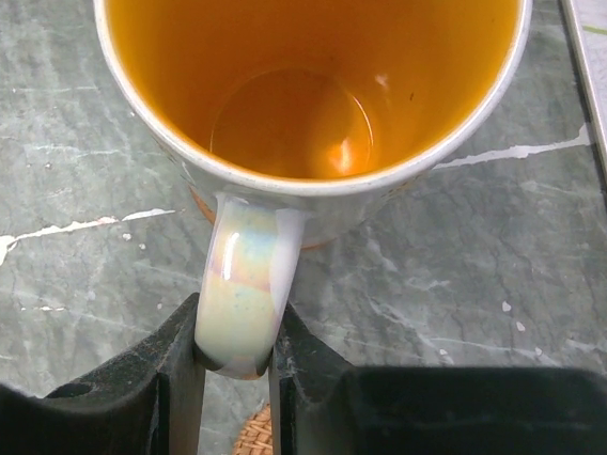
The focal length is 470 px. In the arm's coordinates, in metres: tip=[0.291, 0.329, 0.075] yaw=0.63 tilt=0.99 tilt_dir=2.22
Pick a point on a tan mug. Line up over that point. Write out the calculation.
Tan mug: at (307, 96)
Spot straight below the gripper: (239, 308)
Gap right in the picture ~ 0.025 m
Gap up in the picture ~ 0.088 m
Picture right, in the arm's axes = (cos(yaw), sin(yaw)) = (cos(0.63), sin(0.63)) = (0.808, 0.589)
Picture up, in the arm's axes = (-sin(yaw), cos(yaw)) = (-0.589, 0.808)
Move = gap right * picture right + gap up * picture up = 0.025 * (0.808, 0.589) + 0.088 * (-0.589, 0.808) = (-0.032, 0.086) m
Target = tip + move = (0.291, 0.329) + (-0.032, 0.086) = (0.259, 0.415) m
Length of the move = sqrt((-0.032)**2 + 0.086**2) = 0.092 m
Lined up before the move (within 0.02 m)? 0.092 >= 0.02, so no
